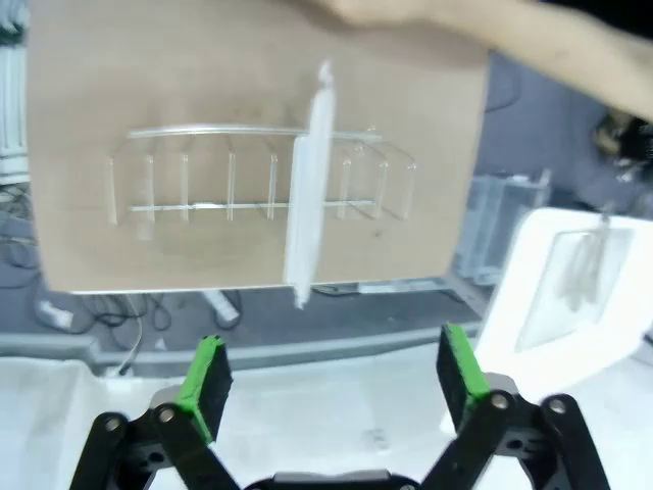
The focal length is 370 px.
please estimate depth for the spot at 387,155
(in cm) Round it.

roughly 46 cm

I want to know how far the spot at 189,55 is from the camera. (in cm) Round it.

roughly 34 cm

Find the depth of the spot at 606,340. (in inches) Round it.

roughly 38 in

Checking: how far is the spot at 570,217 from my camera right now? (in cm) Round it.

roughly 63 cm

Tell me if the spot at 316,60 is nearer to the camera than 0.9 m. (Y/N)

Y

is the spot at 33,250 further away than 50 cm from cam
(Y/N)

Y

